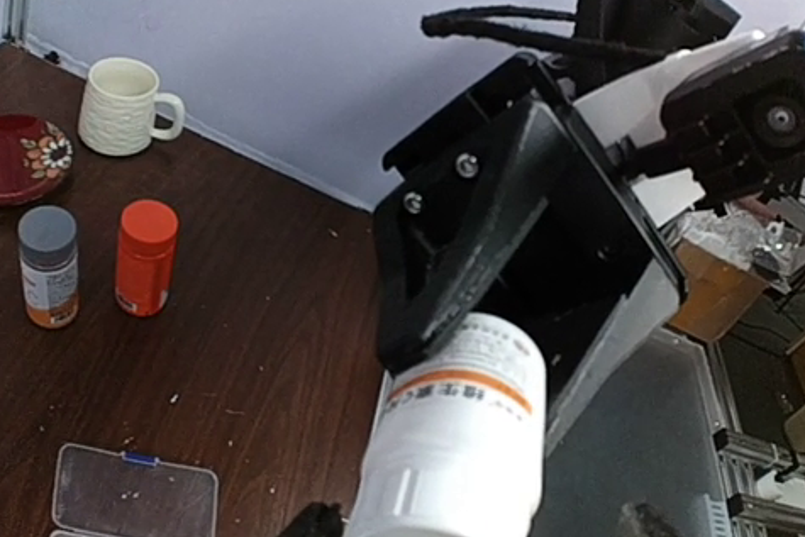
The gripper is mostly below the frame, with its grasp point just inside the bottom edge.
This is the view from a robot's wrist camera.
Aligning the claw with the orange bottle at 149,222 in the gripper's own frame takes 0.283 metres left and 0.079 metres down.
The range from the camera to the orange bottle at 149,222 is 0.432 metres.
